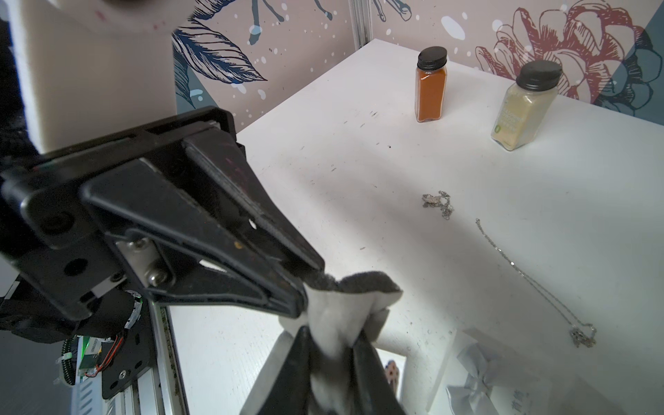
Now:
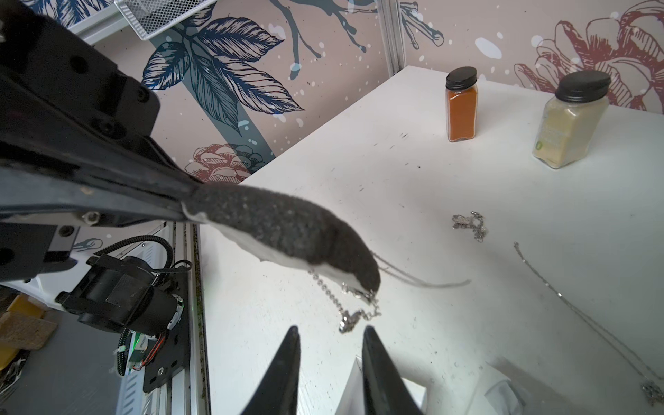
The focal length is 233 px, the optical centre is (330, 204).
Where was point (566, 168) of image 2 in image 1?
[518, 150]
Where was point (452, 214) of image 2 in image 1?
[422, 193]
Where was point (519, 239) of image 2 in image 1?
[480, 216]
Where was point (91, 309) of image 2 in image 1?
moved
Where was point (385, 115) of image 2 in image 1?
[353, 91]
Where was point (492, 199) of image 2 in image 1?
[457, 179]
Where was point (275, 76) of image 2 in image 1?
[232, 39]
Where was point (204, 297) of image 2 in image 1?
hidden
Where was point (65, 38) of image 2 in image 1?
moved
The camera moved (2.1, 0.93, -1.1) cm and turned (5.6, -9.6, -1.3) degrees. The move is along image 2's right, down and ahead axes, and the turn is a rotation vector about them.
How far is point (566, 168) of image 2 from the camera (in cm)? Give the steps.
In image 1: (518, 150)
Lens distortion: small
Corrected for the turn = (518, 150) rotated by (-5.6, 9.6, 1.3) degrees = (590, 172)
Disparity in x = 590 − 566 = 24 px
Pixels from centre = 590 − 330 = 260 px
Depth = (focal length × move right − pixels from centre × move ahead) ÷ disparity = (233 × 2.1 − 260 × (-1.1)) ÷ 24 = (489.3 − (-286)) ÷ 24 = 775.3 ÷ 24 = 32.3 cm
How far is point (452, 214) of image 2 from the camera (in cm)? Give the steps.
In image 1: (422, 193)
Lens distortion: small
Corrected for the turn = (422, 193) rotated by (-5.6, 9.6, 1.3) degrees = (471, 219)
Disparity in x = 471 − 452 = 19 px
Pixels from centre = 471 − 330 = 141 px
Depth = (focal length × move right − pixels from centre × move ahead) ÷ disparity = (233 × 2.1 − 141 × (-1.1)) ÷ 19 = (489.3 − (-155.1)) ÷ 19 = 644.4 ÷ 19 = 33.9 cm
